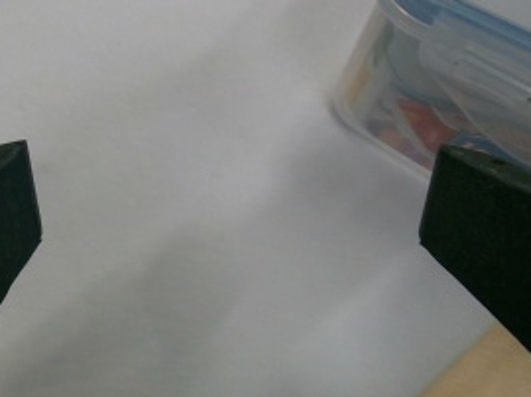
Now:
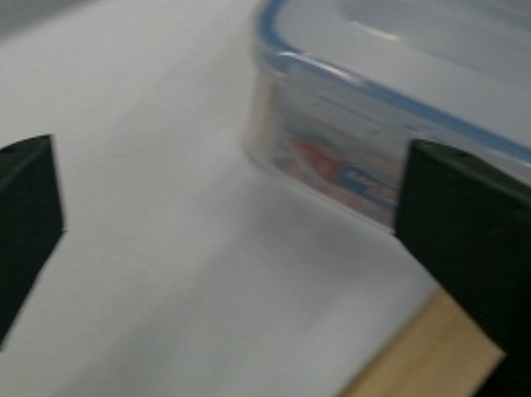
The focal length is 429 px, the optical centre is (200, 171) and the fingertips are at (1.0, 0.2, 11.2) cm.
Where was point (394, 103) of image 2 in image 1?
out of view
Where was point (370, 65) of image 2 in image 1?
out of view
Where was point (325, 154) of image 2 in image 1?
[440, 120]
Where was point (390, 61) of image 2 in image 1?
out of view
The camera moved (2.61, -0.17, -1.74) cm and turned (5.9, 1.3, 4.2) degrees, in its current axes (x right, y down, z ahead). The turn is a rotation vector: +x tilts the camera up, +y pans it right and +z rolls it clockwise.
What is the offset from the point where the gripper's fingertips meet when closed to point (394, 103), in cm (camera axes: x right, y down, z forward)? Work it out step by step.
Same point in image 1: out of view, so can't triangulate
Depth ~ 12.0 cm
Right of the camera = (x - centre x) * depth / focal length = (394 - 200) * 12.0 / 429 = 5.4 cm
Down from the camera = (y - centre y) * depth / focal length = (103 - 171) * 12.0 / 429 = -1.9 cm
Offset = (right, down, depth) - fingertips = (5.4, -1.9, 12.0) - (1.0, 0.2, 11.2) = (4.4, -2.1, 0.8) cm
If I closed now, would that point be between the fingertips? maybe
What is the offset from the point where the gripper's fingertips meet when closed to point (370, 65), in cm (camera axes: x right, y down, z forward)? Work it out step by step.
Same point in image 1: out of view, so can't triangulate
Depth ~ 12.7 cm
Right of the camera = (x - centre x) * depth / focal length = (370 - 200) * 12.7 / 429 = 5.0 cm
Down from the camera = (y - centre y) * depth / focal length = (65 - 171) * 12.7 / 429 = -3.1 cm
Offset = (right, down, depth) - fingertips = (5.0, -3.1, 12.7) - (1.0, 0.2, 11.2) = (4.0, -3.3, 1.5) cm
If I closed now, would that point be between the fingertips? no
